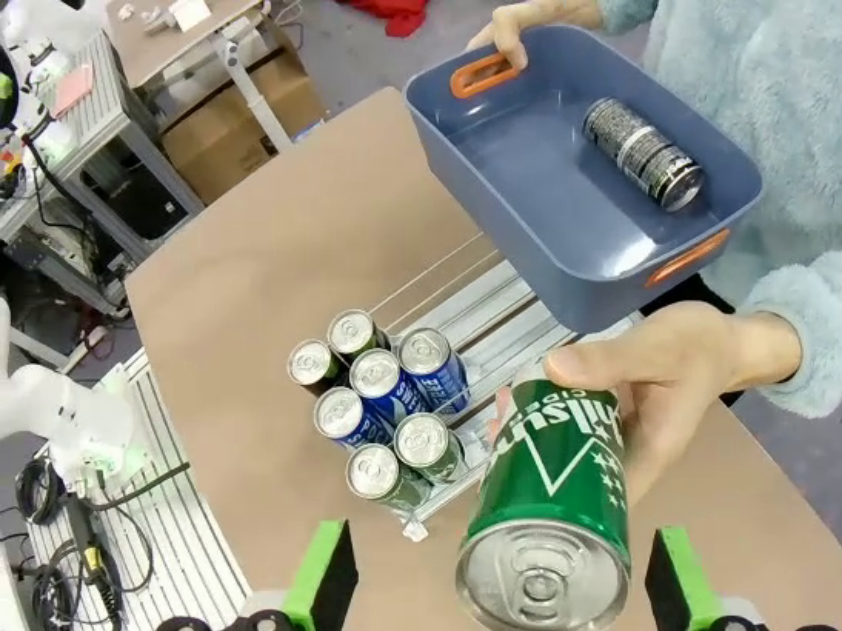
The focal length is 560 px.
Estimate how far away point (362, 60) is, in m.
2.192
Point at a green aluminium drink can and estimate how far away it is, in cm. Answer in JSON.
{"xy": [542, 576], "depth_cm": 15.8}
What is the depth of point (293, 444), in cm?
67.9
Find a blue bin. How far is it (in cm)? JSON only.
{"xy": [582, 234], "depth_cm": 47.2}
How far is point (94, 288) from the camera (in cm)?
170.2
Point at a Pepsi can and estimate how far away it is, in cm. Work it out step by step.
Pixel: (377, 377)
Endpoints: (365, 401), (405, 374)
Apparent size = √((405 - 365)² + (401 - 374)²) = 48 px
True size ≈ 4.6 cm
Depth = focal length · true size / apparent size = 560 · 4.6 / 48 = 53.7 cm
